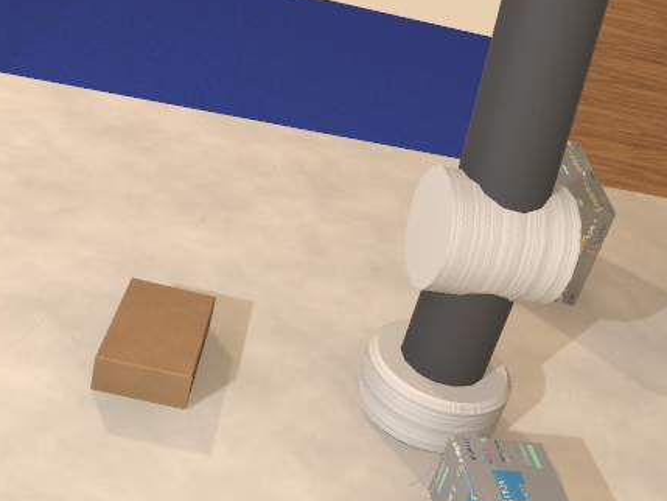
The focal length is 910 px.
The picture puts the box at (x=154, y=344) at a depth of 0.465 m.
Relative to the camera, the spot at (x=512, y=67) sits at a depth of 0.413 m.
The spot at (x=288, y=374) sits 0.506 m from the camera.
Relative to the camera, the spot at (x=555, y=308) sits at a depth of 0.647 m.
